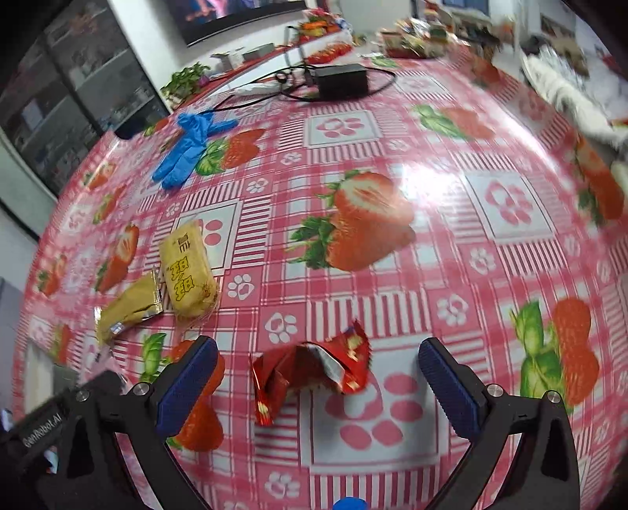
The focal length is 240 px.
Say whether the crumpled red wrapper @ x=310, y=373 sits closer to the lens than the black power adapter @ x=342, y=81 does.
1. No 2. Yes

2

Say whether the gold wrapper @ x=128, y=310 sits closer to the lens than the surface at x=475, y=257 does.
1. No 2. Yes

1

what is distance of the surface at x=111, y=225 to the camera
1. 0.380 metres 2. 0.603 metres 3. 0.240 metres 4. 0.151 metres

3

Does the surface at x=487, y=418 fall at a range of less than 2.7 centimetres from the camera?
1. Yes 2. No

2

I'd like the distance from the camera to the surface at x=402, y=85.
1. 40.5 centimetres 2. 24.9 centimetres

2

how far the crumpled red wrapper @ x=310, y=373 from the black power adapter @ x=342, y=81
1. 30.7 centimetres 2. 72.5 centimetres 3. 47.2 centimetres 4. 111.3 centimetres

1

